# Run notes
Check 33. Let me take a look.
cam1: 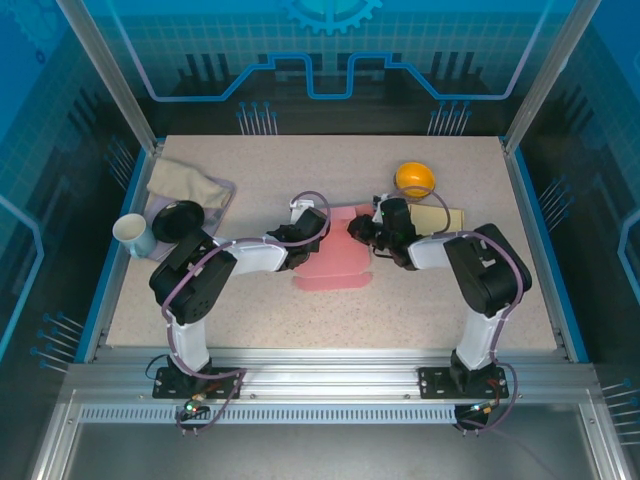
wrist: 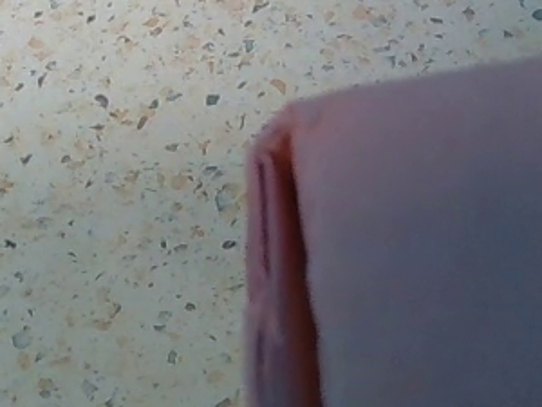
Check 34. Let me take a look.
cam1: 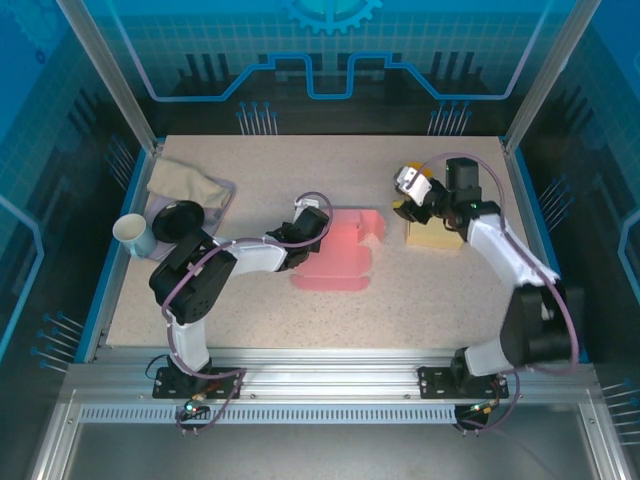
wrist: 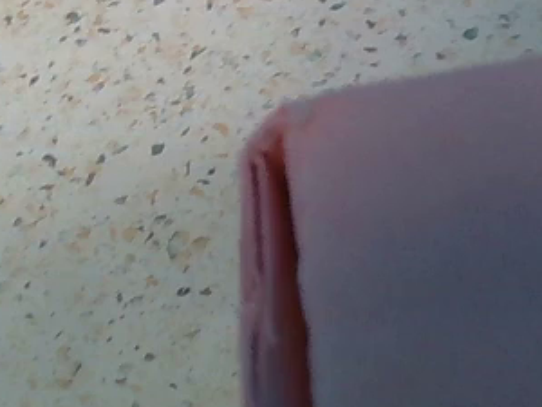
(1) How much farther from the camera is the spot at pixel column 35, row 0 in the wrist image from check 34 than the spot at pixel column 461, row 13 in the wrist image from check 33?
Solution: 36 mm
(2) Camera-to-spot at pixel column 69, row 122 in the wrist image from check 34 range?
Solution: 170 mm
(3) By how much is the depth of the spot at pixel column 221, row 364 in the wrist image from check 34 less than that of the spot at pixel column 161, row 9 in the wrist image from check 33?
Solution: 26 mm
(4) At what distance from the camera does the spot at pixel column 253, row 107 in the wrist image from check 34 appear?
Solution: 159 mm
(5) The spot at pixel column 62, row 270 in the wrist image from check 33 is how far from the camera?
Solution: 153 mm
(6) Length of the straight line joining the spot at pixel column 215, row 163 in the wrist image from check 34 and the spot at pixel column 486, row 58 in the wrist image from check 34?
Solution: 63 mm
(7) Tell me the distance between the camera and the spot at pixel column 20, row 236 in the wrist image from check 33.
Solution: 157 mm
